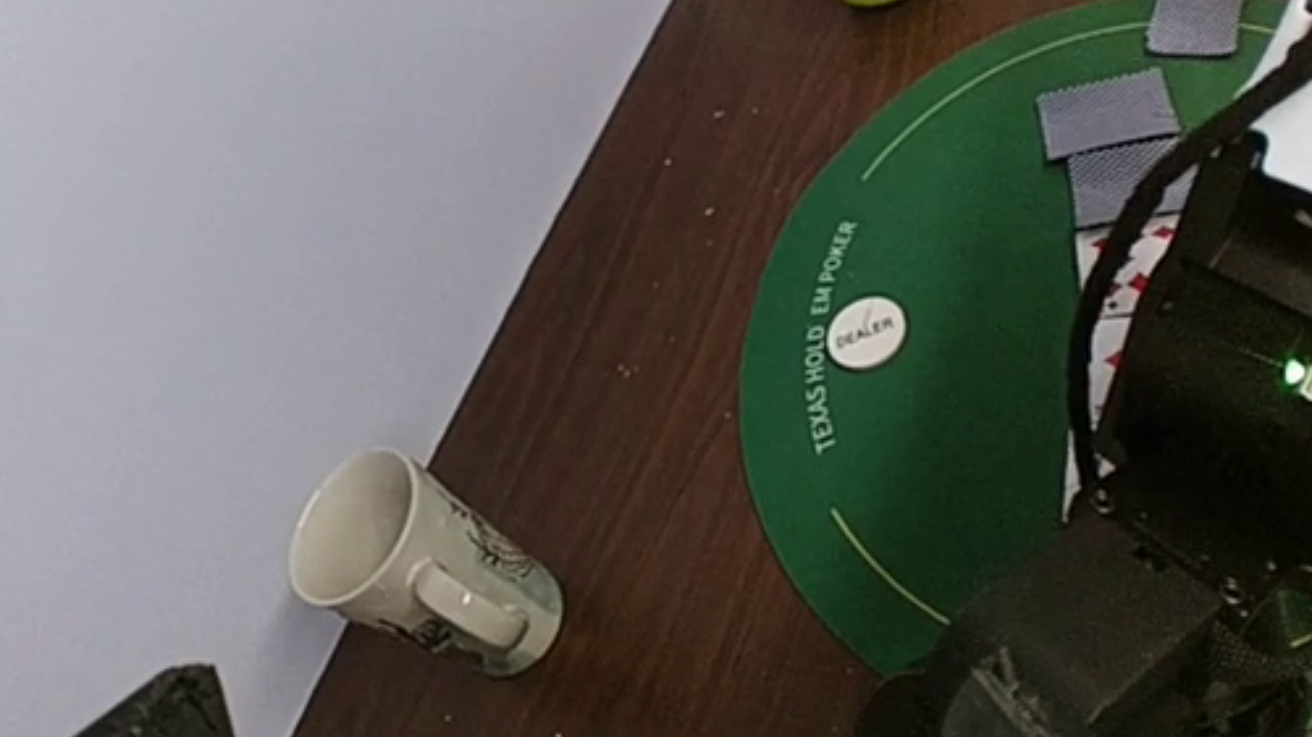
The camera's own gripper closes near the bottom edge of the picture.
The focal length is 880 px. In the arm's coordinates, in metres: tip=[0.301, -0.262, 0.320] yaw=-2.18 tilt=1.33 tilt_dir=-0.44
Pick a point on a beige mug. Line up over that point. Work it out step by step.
Beige mug: pixel (387, 580)
Where the gripper would land: below the image
Error right in the image ≈ -0.226 m
Error up in the image ≈ 0.159 m
Image right, in the arm's axes = (cos(yaw), sin(yaw)) = (cos(-2.18), sin(-2.18)) = (-0.572, -0.820)
Image up, in the arm's axes = (-sin(yaw), cos(yaw)) = (0.820, -0.572)
Move = error right · image right + error up · image up = -0.226 · (-0.572, -0.820) + 0.159 · (0.820, -0.572) = (0.260, 0.094) m
Goal = tip + move = (0.301, -0.262) + (0.260, 0.094) = (0.561, -0.168) m
Distance to move = √(0.260² + 0.094²) = 0.276 m
Lined up already (within 0.02 m)? 0.276 ≥ 0.02, so no
